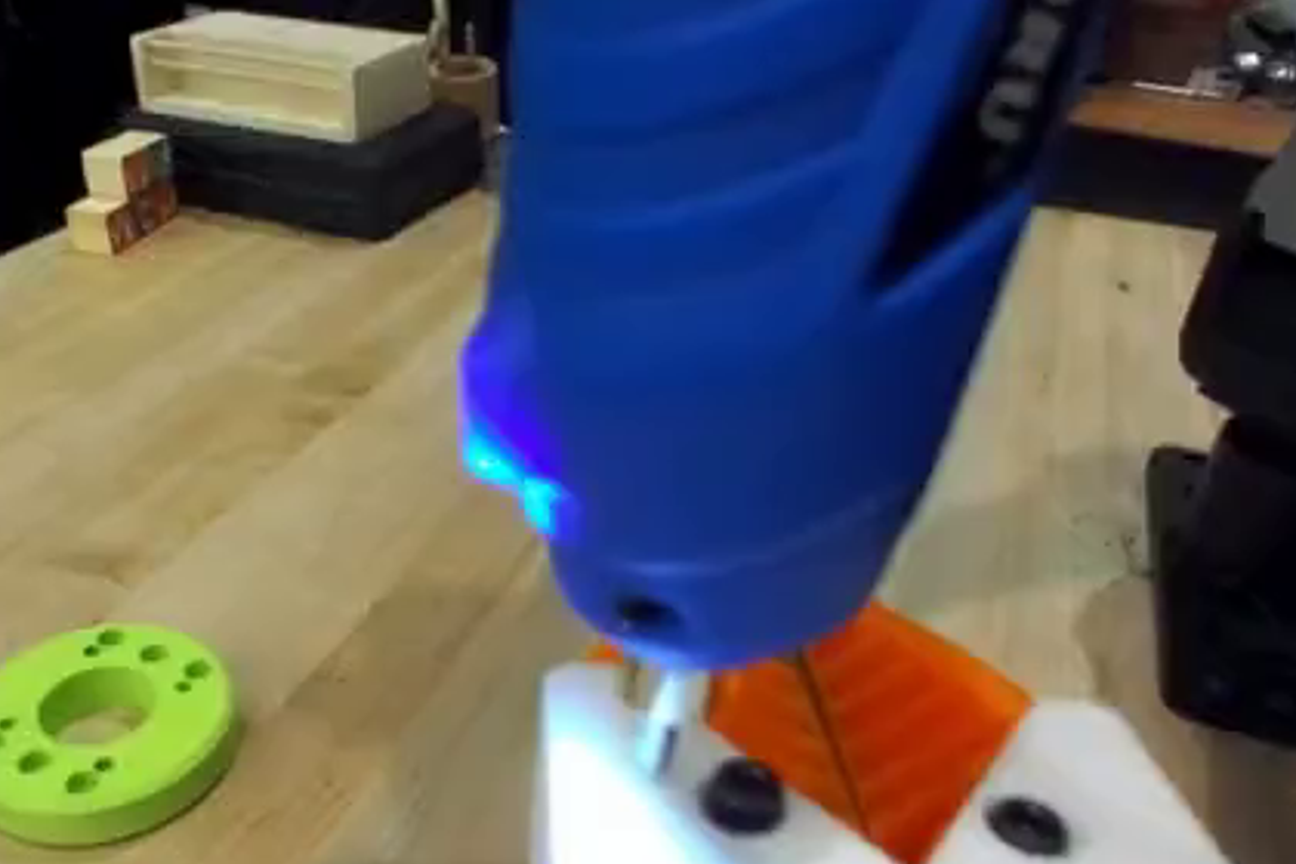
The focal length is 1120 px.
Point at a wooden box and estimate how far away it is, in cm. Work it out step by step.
Pixel: (297, 78)
Endpoints: (134, 58), (431, 95)
Span in pixels = sqrt((431 - 134)^2 + (95 - 58)^2) = 299 px
Physical span: about 21.7 cm
Distance = focal length * physical span / span in pixels = 1120 * 21.7 / 299 = 81.3 cm
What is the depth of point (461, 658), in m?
0.424
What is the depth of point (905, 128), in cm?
9.1
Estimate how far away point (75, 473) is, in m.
0.527
